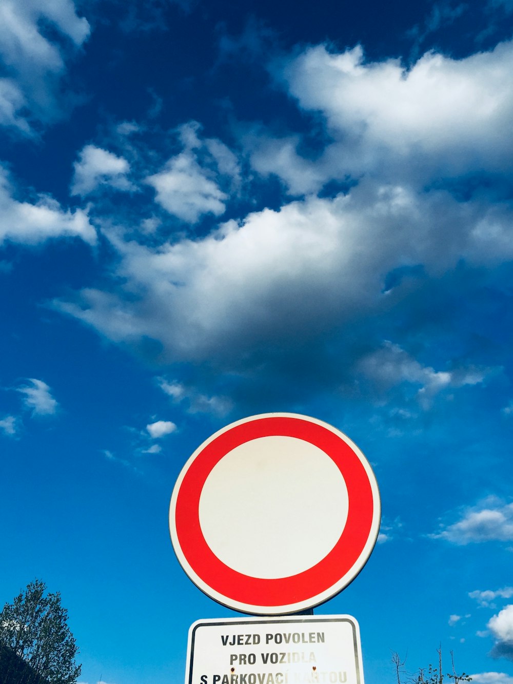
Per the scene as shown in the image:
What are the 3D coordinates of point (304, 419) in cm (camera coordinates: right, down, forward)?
(21, 34, 211)

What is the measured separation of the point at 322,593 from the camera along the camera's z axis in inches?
65.4

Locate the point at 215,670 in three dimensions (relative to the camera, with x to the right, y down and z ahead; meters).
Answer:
(-0.14, 1.10, 1.62)

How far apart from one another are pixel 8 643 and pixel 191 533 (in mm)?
43484

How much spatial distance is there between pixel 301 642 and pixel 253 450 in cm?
72

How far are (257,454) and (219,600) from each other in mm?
563

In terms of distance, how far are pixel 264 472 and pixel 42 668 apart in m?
44.0

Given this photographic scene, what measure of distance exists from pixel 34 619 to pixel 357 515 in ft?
143

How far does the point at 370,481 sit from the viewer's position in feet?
6.19

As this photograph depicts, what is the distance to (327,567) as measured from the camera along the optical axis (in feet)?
5.64

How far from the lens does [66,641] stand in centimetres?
3650

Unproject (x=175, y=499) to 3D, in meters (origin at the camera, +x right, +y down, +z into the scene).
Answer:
(-0.33, 0.65, 2.00)

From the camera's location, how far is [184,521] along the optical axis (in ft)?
6.34

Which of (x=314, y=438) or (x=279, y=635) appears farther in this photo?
(x=314, y=438)

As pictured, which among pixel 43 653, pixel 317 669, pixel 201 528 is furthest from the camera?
pixel 43 653

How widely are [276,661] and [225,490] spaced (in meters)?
0.61

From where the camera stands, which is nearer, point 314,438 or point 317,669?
point 317,669

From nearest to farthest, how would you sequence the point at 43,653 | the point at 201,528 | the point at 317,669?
the point at 317,669
the point at 201,528
the point at 43,653

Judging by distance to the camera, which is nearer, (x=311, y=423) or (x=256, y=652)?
(x=256, y=652)

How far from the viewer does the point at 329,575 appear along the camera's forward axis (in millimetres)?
1701

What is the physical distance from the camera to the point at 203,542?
73.4 inches

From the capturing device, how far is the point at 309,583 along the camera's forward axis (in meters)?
1.70

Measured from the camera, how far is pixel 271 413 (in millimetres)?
2160
